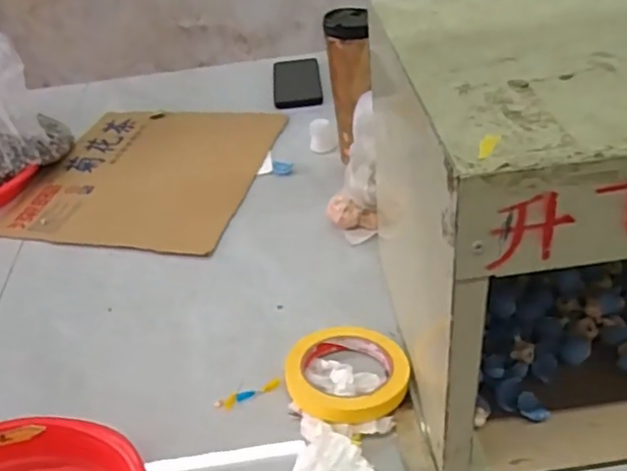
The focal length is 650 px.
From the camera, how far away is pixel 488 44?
0.450 metres

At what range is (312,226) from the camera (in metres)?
0.768

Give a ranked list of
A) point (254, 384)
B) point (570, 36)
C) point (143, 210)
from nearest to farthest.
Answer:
point (570, 36)
point (254, 384)
point (143, 210)

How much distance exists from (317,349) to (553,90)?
314 millimetres

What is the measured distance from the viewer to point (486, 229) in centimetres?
35.1

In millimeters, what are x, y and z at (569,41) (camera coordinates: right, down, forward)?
(174, -132, 443)

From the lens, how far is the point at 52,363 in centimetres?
63.2

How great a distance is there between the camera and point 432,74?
42.1 cm

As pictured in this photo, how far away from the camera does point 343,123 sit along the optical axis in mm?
808

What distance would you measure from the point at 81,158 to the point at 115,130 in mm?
84

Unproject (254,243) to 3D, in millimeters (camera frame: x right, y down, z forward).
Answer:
(-68, 9, 754)

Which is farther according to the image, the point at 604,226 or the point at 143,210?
the point at 143,210

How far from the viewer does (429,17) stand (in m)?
0.500

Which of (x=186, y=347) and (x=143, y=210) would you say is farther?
(x=143, y=210)

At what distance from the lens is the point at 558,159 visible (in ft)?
1.091

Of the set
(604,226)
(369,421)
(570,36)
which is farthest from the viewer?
(369,421)

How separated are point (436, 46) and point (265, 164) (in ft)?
1.481

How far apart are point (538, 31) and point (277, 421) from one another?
1.209 ft

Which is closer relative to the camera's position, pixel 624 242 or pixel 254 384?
pixel 624 242

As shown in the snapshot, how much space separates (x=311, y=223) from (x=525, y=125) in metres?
0.431

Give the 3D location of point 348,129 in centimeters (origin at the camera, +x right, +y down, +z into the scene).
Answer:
(4.3, -13.0, 80.1)

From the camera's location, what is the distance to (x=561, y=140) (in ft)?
1.133

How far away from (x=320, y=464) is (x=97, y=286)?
356 mm
